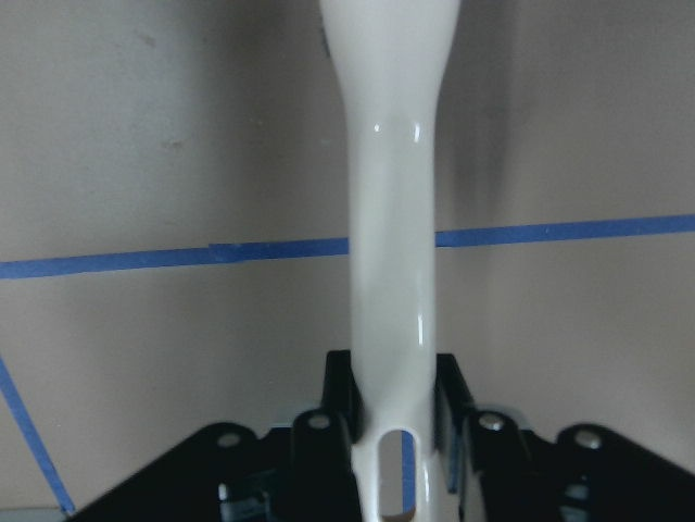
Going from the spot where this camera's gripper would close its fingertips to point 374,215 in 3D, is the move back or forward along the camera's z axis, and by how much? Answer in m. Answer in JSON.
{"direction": "back", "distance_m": 0.019}

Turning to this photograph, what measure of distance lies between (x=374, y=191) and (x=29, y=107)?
0.588 feet

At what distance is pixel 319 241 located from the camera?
0.260 meters

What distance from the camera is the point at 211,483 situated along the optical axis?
0.318 feet

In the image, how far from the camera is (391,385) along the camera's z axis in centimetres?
14.3

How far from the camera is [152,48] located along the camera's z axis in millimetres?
214

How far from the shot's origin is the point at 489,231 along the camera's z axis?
0.259m

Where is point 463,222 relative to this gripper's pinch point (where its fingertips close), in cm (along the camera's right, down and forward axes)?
(4.2, -5.7, 9.7)

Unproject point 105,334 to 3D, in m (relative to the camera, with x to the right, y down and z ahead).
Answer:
(-0.141, 0.042, 0.284)

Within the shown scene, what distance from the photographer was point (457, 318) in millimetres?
284

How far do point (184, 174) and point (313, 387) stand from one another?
0.478 ft

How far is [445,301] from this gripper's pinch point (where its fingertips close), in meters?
0.127

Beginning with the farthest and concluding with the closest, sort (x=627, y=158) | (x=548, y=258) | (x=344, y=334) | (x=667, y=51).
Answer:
(x=344, y=334) > (x=548, y=258) > (x=627, y=158) > (x=667, y=51)

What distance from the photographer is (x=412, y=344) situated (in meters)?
0.143

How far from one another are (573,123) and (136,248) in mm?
222

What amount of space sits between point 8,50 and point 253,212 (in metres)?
0.123

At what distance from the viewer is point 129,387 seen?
30.4cm

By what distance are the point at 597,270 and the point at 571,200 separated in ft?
0.150

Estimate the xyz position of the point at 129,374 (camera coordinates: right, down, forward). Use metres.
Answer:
(-0.134, 0.068, 0.299)

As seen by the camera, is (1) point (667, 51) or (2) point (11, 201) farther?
(2) point (11, 201)

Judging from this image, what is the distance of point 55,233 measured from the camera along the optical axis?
0.834ft

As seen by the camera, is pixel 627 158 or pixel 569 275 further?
pixel 569 275

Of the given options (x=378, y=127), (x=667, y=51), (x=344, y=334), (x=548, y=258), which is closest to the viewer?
(x=378, y=127)

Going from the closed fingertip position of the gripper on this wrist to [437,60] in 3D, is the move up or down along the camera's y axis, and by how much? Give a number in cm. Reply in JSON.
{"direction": "up", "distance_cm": 9.3}

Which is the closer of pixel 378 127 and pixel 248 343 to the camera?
pixel 378 127

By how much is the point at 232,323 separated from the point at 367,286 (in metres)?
0.161

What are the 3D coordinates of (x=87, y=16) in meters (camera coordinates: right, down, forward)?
(-0.111, -0.100, 0.208)
